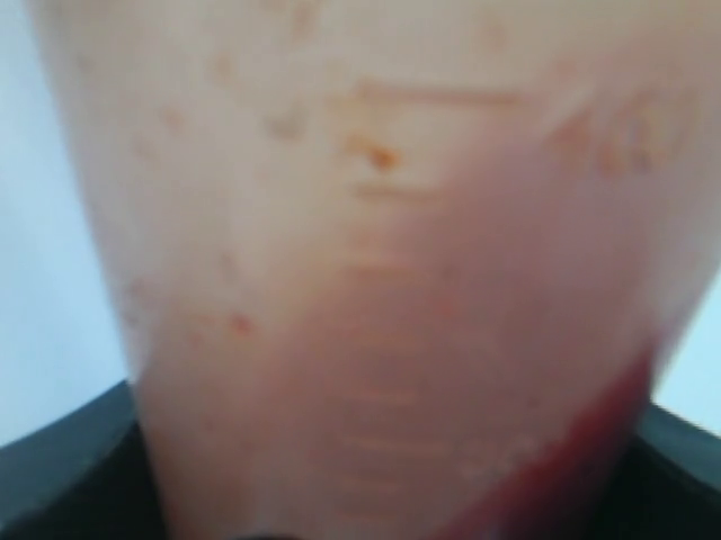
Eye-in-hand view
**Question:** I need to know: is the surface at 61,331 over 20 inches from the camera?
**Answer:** no

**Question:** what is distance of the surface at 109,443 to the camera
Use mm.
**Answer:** 76 millimeters

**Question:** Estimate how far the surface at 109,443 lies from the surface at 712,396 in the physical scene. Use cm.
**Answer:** 34.5 centimeters

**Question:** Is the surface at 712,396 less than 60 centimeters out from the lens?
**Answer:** yes

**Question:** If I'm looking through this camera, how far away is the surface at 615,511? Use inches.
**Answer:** 3.3 inches

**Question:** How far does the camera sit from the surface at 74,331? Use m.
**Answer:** 0.408 meters

